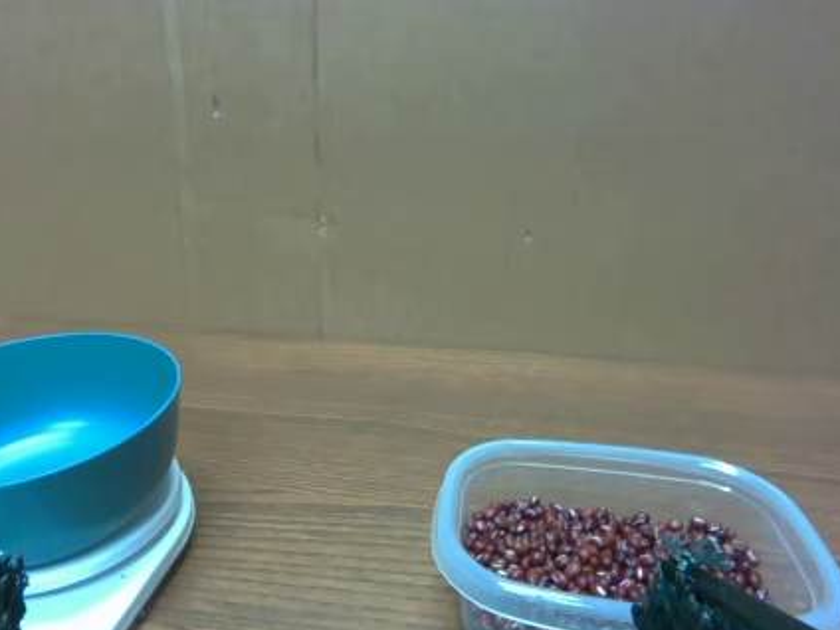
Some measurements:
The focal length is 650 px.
Operator: Check the distance from my fingertips to the blue bowl at pixel (x=0, y=456). A rough figure will do.
Robot: 36 cm.
Operator: What's the move from fingertips to the white scale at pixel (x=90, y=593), per gripper axis? A rough figure will do.
Robot: Move 12 cm left, 17 cm down and 17 cm forward.
